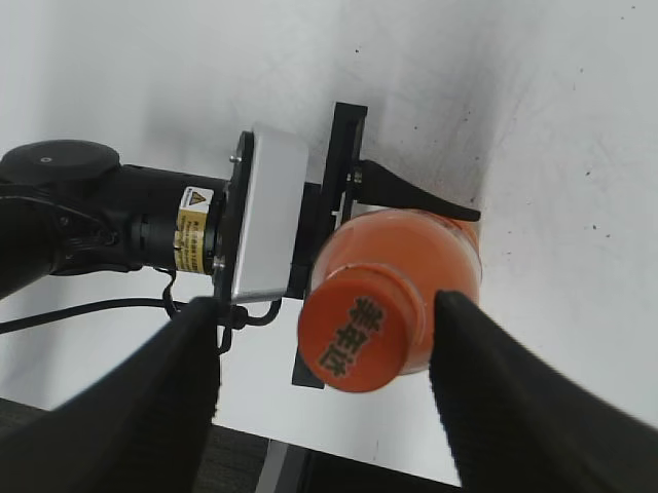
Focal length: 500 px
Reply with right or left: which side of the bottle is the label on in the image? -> left
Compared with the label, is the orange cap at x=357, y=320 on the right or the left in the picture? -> right
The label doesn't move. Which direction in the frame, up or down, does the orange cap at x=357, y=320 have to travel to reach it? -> up
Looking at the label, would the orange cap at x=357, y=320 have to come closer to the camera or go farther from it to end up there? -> farther
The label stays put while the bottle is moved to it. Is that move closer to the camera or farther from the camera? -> farther
